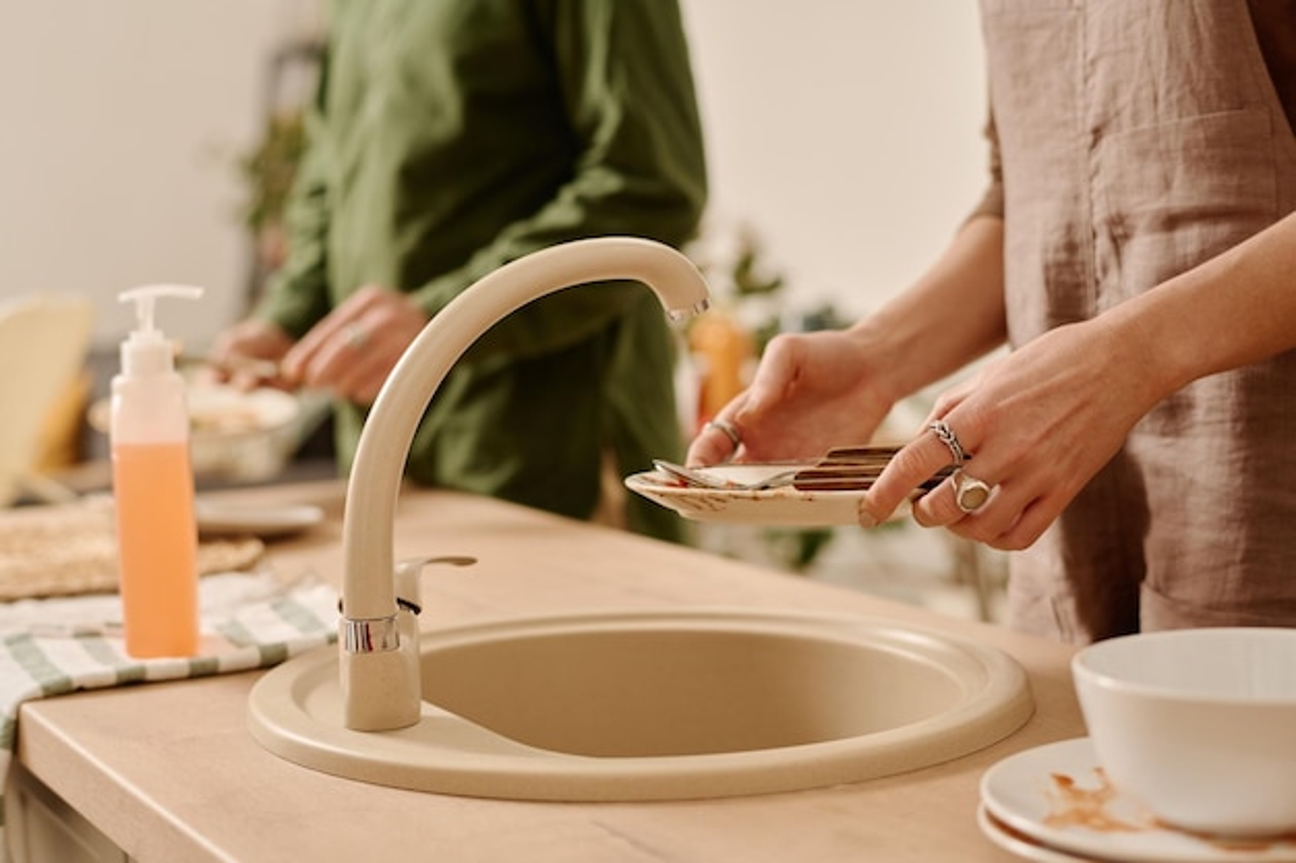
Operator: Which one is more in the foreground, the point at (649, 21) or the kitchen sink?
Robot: the kitchen sink
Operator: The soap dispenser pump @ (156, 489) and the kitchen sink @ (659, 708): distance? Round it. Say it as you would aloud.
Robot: thirty-four centimetres
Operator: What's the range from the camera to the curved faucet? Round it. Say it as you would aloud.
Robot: one hundred forty-eight centimetres
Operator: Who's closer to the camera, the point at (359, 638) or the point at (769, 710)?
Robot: the point at (359, 638)
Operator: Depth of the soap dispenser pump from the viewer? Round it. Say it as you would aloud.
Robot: one hundred seventy-one centimetres
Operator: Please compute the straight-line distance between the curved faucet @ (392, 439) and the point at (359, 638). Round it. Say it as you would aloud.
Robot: eleven centimetres
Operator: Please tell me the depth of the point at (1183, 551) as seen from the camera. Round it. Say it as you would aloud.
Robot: one hundred sixty-eight centimetres
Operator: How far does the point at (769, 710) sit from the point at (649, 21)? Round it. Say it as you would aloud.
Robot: eighty-six centimetres
